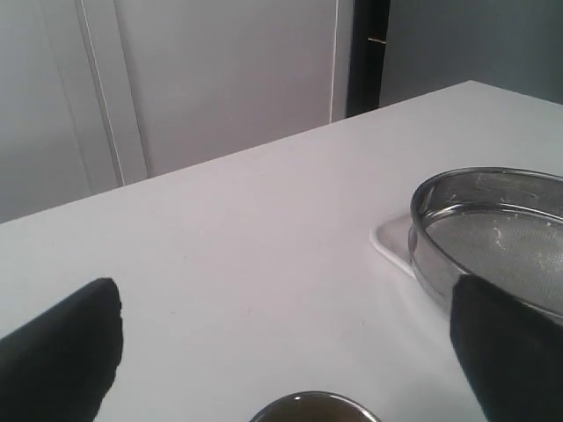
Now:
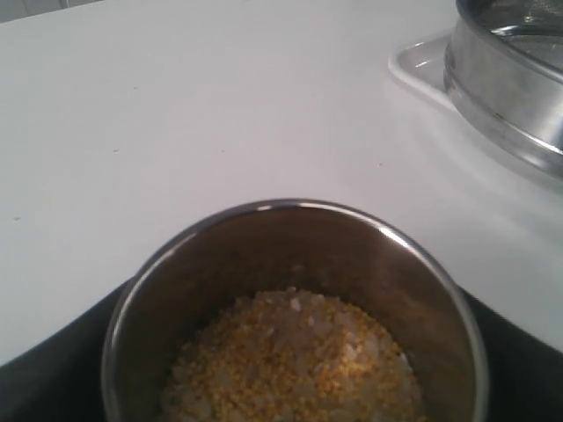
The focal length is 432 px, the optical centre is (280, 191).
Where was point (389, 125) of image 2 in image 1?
[369, 289]
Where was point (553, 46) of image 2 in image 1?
[494, 220]
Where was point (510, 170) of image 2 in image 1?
hidden
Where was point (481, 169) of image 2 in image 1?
[435, 329]
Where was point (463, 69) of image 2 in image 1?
[417, 254]
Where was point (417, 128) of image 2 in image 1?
[390, 293]
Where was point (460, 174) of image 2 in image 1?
[419, 334]
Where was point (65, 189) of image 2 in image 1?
[137, 347]
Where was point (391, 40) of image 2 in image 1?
[373, 212]
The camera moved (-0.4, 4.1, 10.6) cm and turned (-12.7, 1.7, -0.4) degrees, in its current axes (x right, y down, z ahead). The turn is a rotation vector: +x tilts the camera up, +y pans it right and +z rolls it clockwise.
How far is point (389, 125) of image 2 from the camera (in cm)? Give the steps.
Same point in image 1: (369, 289)
Lens distortion: small
Without the rotation = (369, 289) rotated by (12.7, -1.7, 0.4) degrees = (353, 192)
Disparity in y = 192 - 125 = 67 px
Pixels from centre = 192 - 191 = 1 px
Depth = (focal length · move down - pixels from centre · move ahead) / disparity = (432 · 4.1 - 1 · 10.6) / 67 = (1771.2 - 10.6) / 67 = 1760.6 / 67 = 26.3 cm
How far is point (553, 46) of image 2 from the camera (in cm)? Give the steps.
Same point in image 1: (494, 220)
Lens distortion: small
Without the rotation = (494, 220) rotated by (12.7, -1.7, 0.4) degrees = (480, 125)
Disparity in y = 125 - 46 = 79 px
Pixels from centre = 125 - 191 = -66 px
Depth = (focal length · move down - pixels from centre · move ahead) / disparity = (432 · 4.1 - (-66) · 10.6) / 79 = (1771.2 - (-699.6)) / 79 = 2470.8 / 79 = 31.3 cm
